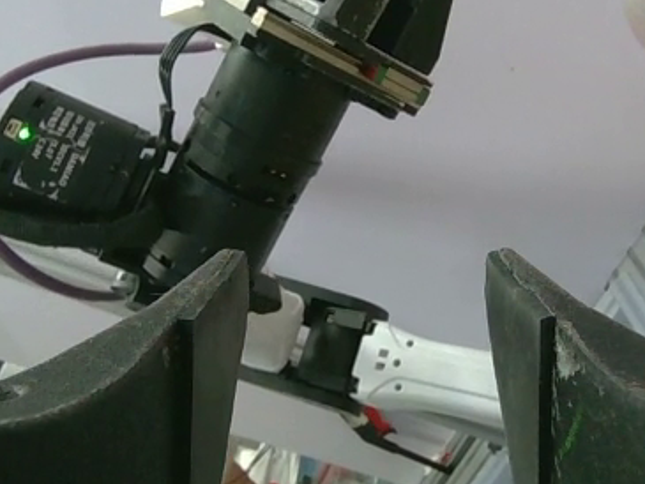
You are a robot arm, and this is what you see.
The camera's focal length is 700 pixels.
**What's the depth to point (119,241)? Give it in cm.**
29.6 centimeters

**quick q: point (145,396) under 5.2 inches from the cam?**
Yep

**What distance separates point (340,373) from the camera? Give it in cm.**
54.9 centimeters

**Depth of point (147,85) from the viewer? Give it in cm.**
71.5 centimeters

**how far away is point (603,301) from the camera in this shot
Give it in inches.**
30.0 inches

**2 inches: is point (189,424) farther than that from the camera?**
Yep

